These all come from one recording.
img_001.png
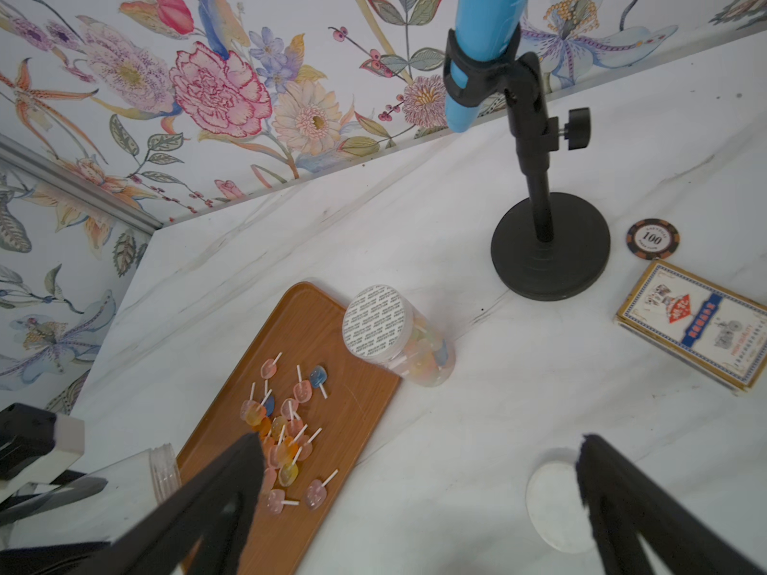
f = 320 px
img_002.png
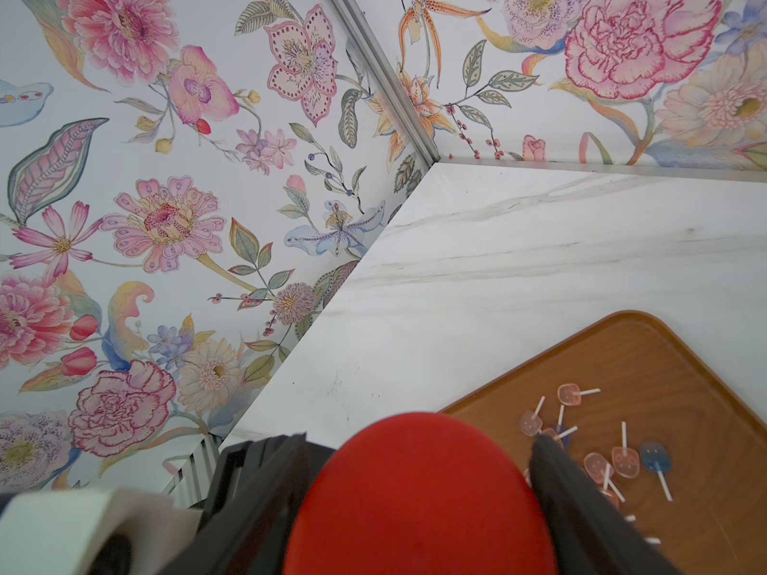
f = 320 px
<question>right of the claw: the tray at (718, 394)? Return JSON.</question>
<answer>{"answer": true}</answer>
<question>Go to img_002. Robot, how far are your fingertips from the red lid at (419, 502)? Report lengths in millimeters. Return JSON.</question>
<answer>{"answer_mm": 15}</answer>
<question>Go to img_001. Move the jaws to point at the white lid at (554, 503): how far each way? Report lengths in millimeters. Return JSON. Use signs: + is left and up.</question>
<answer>{"left_mm": -99, "up_mm": -161}</answer>
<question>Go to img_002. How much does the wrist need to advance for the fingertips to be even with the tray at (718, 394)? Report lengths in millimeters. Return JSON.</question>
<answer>{"answer_mm": 146}</answer>
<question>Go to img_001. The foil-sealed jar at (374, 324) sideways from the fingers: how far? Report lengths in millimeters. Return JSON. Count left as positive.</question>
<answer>{"left_mm": 35}</answer>
